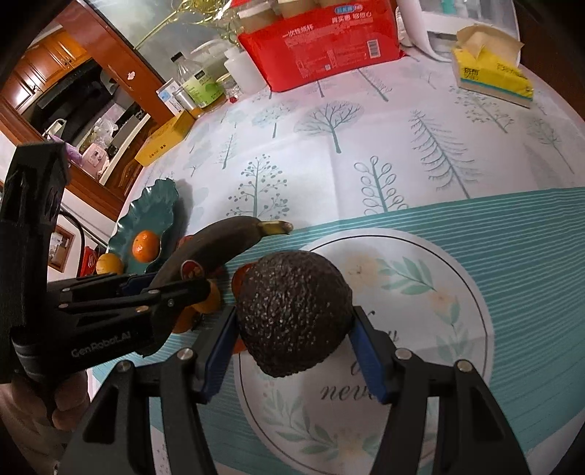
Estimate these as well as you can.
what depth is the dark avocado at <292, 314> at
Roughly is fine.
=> About 10 cm.
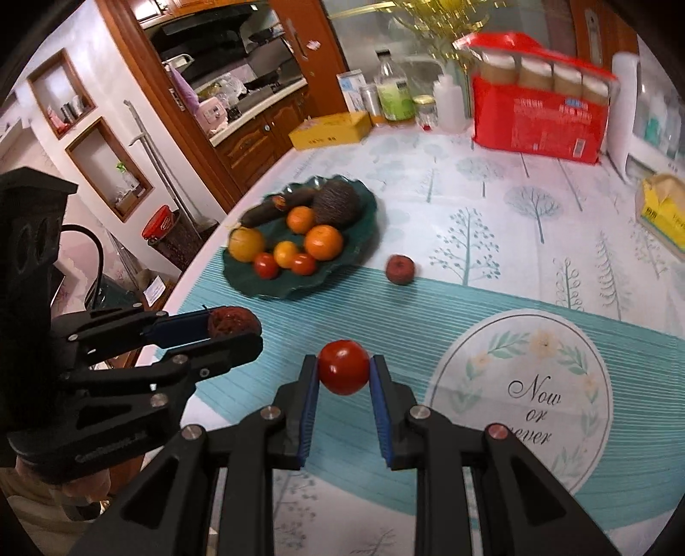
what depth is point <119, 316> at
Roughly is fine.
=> About 12 cm.
